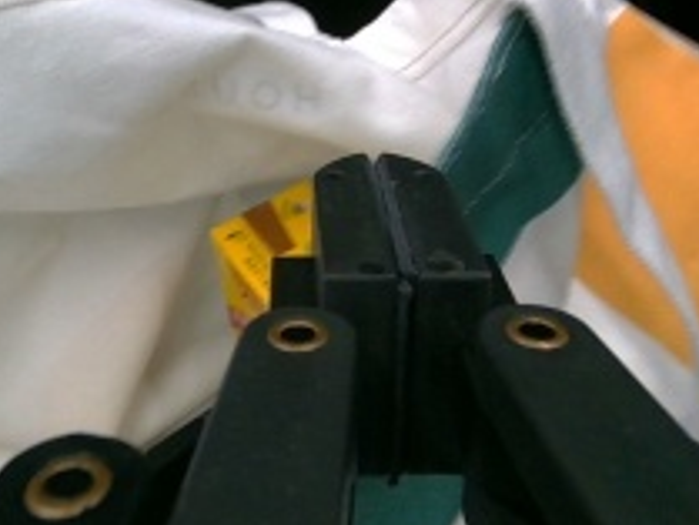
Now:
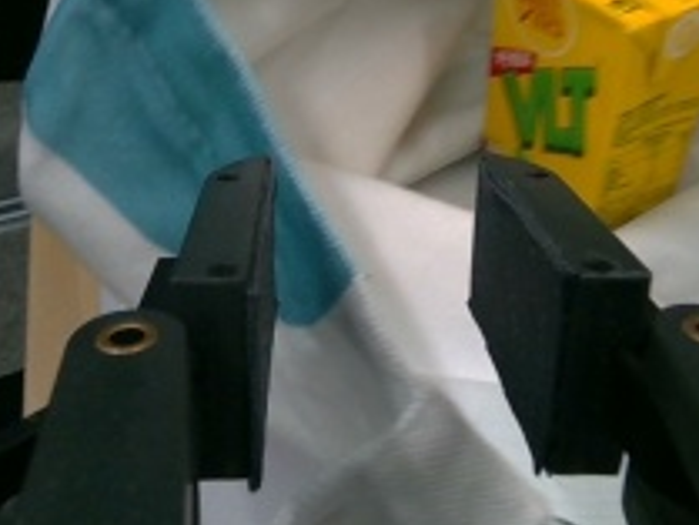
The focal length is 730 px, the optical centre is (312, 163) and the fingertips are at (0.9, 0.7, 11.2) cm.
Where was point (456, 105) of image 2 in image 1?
[198, 338]
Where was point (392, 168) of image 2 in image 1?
[140, 417]
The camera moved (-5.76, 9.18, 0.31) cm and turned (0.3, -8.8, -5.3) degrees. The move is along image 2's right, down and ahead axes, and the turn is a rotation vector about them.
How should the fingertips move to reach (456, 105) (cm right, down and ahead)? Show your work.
In image 1: (198, 338)
Lens distortion: small
Without the rotation = (198, 338) rotated by (-0.3, 8.8, 5.3) degrees = (295, 334)
Disparity in y = 334 − 105 = 229 px
Pixels from centre = 334 − 163 = 171 px
Depth = (focal length × move down − pixels from centre × move ahead) ÷ disparity = (730 × 9.18 − 171 × 0.31) ÷ 229 = (6701.4 − 53.01) ÷ 229 = 6648.39 ÷ 229 = 29.0 cm
Right of the camera = (x − centre x) × depth ÷ focal length = (456 − 312) × 29.0 ÷ 730 = 5.7 cm
Down from the camera = (y − centre y) × depth ÷ focal length = (105 − 163) × 29.0 ÷ 730 = -2.3 cm
From the fingertips = (right, down, depth) − fingertips = (5.7, -2.3, 29.0) − (0.9, 0.7, 11.2) = (4.8, -3.0, 17.8) cm
Would closing now pinch that exact spot? no
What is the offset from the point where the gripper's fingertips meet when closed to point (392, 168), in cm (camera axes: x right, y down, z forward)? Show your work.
In image 1: (140, 417)
Lens distortion: small
Without the rotation = (140, 417) rotated by (-0.3, 8.8, 5.3) degrees = (233, 403)
Disparity in y = 403 − 168 = 235 px
Pixels from centre = 403 − 163 = 240 px
Depth = (focal length × move down − pixels from centre × move ahead) ÷ disparity = (730 × 9.18 − 240 × 0.31) ÷ 235 = (6701.4 − 74.4) ÷ 235 = 6627 ÷ 235 = 28.2 cm
Right of the camera = (x − centre x) × depth ÷ focal length = (392 − 312) × 28.2 ÷ 730 = 3.1 cm
Down from the camera = (y − centre y) × depth ÷ focal length = (168 − 163) × 28.2 ÷ 730 = 0.2 cm
From the fingertips = (right, down, depth) − fingertips = (3.1, 0.2, 28.2) − (0.9, 0.7, 11.2) = (2.2, -0.5, 17.0) cm
Would closing now pinch that exact spot? no
